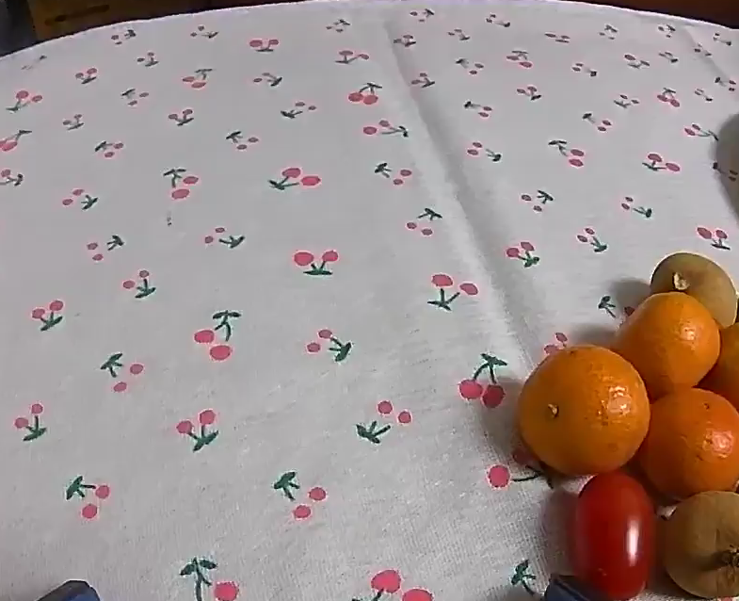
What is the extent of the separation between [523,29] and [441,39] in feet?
0.171

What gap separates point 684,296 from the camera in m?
0.186

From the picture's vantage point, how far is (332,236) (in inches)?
9.31

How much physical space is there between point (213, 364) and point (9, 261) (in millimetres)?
92

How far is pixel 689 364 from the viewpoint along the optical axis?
176mm

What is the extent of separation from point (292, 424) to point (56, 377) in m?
0.072

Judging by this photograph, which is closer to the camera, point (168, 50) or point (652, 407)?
point (652, 407)

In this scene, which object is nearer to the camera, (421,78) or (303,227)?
(303,227)

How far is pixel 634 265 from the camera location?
0.774ft

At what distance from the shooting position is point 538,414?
0.547 ft

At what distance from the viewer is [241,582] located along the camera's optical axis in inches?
5.90

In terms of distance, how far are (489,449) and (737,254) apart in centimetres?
14.4

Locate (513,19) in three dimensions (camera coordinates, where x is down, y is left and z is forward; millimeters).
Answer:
(-160, -81, 369)

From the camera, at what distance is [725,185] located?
28.0 centimetres

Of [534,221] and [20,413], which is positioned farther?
[534,221]

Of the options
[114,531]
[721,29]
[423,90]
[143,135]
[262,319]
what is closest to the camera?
[114,531]

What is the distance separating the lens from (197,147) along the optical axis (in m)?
0.273

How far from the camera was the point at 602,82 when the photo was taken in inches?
12.96

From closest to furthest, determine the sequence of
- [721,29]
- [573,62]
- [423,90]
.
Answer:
[423,90] < [573,62] < [721,29]

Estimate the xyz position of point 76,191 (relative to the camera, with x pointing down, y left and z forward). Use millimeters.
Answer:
(-45, 111, 253)

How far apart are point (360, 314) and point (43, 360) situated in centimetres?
9.7

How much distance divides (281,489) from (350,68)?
8.58 inches

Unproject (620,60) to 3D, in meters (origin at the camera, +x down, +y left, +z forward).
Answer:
(-0.134, -0.136, 0.351)
